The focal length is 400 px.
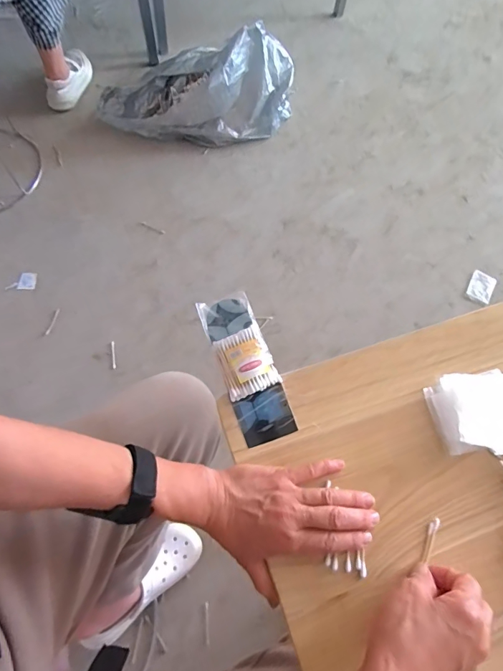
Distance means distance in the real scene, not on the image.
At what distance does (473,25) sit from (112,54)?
4.506ft

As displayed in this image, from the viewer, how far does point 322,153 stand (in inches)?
51.00

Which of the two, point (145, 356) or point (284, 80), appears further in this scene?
point (284, 80)

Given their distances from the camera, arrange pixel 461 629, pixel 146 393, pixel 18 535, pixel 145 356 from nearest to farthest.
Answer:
1. pixel 461 629
2. pixel 18 535
3. pixel 146 393
4. pixel 145 356

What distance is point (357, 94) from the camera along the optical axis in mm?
1440

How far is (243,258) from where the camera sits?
3.737ft

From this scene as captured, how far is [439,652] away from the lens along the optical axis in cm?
30.9

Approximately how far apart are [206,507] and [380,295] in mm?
863

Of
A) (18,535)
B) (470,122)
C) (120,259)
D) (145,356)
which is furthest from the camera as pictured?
(470,122)

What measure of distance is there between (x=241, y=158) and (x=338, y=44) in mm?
699

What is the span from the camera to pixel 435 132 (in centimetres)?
137.2

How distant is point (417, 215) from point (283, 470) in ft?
3.513

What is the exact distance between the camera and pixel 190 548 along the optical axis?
0.806 metres

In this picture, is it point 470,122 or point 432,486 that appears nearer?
point 432,486

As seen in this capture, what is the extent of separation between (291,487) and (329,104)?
141.7 centimetres

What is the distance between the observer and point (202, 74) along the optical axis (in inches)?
50.23

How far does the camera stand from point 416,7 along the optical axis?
5.182ft

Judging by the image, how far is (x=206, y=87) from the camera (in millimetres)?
1158

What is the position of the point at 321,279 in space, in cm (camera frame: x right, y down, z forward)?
(19.6, -15.8, 113.3)

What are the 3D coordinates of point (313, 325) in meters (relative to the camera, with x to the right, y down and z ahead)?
(0.164, -0.026, 1.073)

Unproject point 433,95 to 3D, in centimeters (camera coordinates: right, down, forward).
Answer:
(64.0, -84.2, 142.1)

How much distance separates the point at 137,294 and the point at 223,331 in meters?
0.650

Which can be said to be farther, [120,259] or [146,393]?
[120,259]
